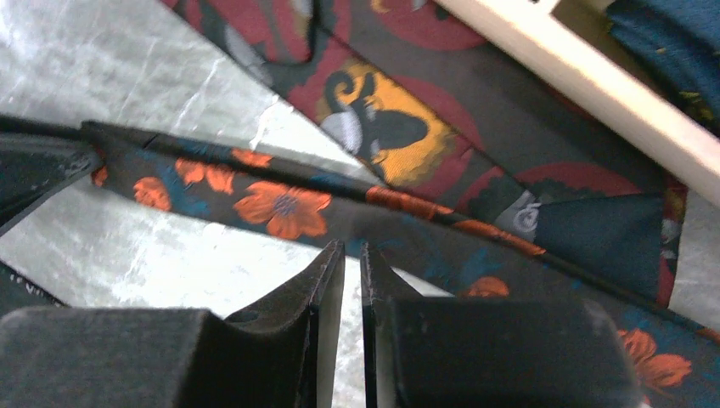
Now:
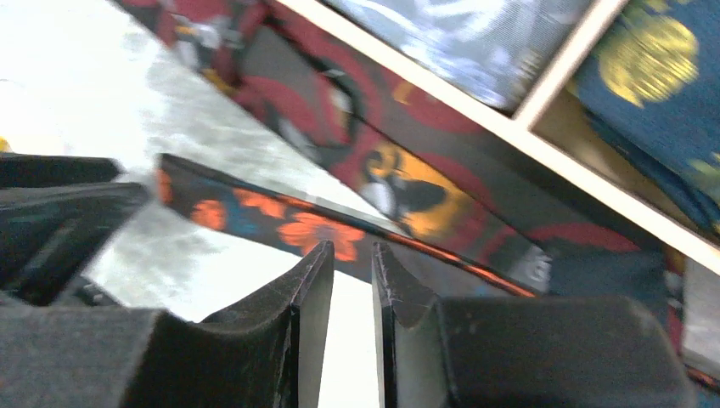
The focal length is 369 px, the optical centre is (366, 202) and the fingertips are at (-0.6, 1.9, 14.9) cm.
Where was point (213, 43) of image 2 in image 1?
out of view
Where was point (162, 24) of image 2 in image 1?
out of view
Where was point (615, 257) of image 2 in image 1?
[612, 202]
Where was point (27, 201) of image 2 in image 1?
out of view
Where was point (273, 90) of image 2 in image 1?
out of view
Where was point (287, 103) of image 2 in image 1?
[232, 4]
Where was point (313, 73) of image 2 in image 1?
out of view
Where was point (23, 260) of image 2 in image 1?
out of view
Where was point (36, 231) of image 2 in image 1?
out of view
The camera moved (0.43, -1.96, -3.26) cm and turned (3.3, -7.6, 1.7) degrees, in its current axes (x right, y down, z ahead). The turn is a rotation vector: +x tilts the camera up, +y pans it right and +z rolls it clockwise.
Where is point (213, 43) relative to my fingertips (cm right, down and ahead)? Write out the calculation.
Match in image 1: out of view, so can't triangulate
Estimated depth ≈ 19.4 cm
Right of the camera = (x − centre x) × depth / focal length = (213 − 366) × 19.4 / 369 = -8.0 cm
Down from the camera = (y − centre y) × depth / focal length = (43 − 202) × 19.4 / 369 = -8.4 cm
From the fingertips = (right, down, depth) − fingertips = (-8.0, -8.4, 19.4) − (-0.6, 1.9, 14.9) = (-7.4, -10.3, 4.5) cm
Would the fingertips close on that exact spot? no
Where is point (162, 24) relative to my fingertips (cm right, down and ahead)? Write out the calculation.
Match in image 1: out of view, so can't triangulate
Estimated depth ≈ 21.0 cm
Right of the camera ≈ -11.8 cm
Down from the camera ≈ -10.2 cm
From the fingertips = (right, down, depth) − fingertips = (-11.8, -10.2, 21.0) − (-0.6, 1.9, 14.9) = (-11.2, -12.1, 6.1) cm
Would the fingertips close on that exact spot? no
